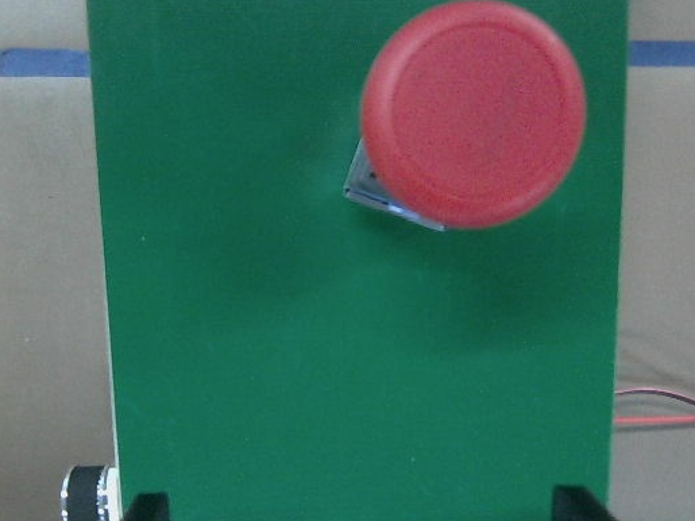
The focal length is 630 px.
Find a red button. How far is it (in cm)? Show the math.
Position in the image: (474, 101)
Endpoints: (473, 0), (473, 227)
Apparent span = 227 - 0 = 227 px
Physical span ~ 4.4 cm
Distance from the camera = focal length * physical span / apparent span = 630 * 4.4 / 227 = 12.2 cm
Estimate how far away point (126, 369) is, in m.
0.180
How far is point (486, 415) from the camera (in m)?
0.189
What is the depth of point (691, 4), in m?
0.247
